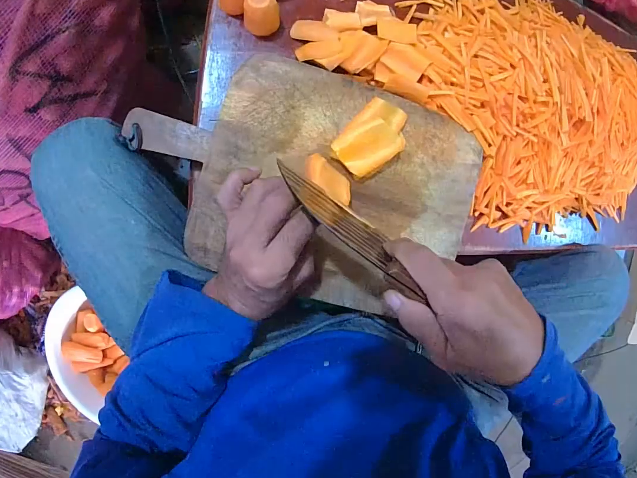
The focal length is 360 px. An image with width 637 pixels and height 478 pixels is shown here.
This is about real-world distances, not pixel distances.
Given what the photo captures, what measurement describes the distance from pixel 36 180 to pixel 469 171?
48.5 centimetres

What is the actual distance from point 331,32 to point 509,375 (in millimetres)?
383

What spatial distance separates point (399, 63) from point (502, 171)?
0.182 m

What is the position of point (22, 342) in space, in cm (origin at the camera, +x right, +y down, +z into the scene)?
(-76.2, 28.2, 67.9)

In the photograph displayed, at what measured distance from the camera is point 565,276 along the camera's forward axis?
0.430 metres

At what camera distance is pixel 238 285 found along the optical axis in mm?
301

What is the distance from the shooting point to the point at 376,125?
1.137 ft

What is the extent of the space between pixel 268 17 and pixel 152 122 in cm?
16.7

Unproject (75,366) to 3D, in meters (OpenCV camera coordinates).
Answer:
(-0.564, 0.308, 0.672)

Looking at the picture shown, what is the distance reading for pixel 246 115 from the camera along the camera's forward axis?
0.348 meters

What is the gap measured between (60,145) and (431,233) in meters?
0.406

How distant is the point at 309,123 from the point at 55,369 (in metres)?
0.773

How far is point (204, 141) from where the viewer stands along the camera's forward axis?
0.350m

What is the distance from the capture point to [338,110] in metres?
0.363

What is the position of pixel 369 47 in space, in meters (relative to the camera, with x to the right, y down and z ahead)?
(0.057, -0.211, 0.359)

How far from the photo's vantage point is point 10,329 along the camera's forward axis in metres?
0.659

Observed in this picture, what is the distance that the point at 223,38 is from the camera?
1.190ft

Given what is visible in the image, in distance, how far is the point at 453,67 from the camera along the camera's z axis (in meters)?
0.368
